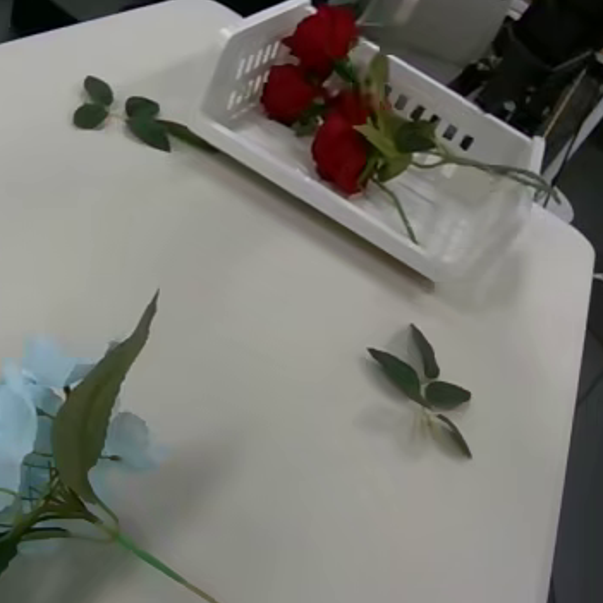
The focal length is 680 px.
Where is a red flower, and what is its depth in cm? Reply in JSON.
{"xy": [322, 38], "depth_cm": 76.7}
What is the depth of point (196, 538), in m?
0.429
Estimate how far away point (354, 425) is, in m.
0.550
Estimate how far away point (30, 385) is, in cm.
30.5
